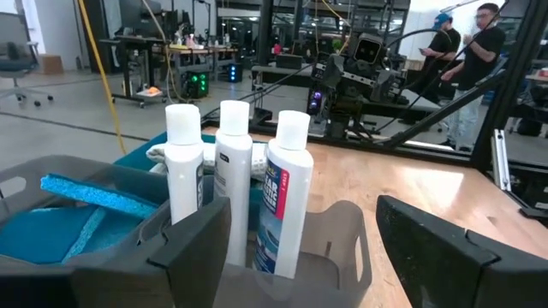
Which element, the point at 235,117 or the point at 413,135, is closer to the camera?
the point at 235,117

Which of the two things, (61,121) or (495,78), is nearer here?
(495,78)

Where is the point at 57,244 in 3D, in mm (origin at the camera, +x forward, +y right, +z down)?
(246, -196, 78)

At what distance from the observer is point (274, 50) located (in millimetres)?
1249

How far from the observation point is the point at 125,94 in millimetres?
4182

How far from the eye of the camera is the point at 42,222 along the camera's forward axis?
26.5 cm

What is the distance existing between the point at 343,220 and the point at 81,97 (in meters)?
4.956

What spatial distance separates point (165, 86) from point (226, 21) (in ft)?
5.608

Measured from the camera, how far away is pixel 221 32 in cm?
517.1

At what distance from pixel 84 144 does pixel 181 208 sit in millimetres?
2972

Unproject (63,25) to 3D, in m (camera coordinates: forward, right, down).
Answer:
(4.950, -3.836, -2.378)

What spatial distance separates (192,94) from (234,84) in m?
1.164

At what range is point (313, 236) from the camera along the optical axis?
1.110 ft

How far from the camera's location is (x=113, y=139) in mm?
2797

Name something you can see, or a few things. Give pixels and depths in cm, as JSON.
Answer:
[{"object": "table", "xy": [419, 184], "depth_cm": 57.1}]

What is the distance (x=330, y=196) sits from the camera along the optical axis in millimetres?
489

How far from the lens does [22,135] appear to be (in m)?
2.664

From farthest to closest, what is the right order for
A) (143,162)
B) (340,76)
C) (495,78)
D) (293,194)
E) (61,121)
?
1. (61,121)
2. (495,78)
3. (340,76)
4. (143,162)
5. (293,194)
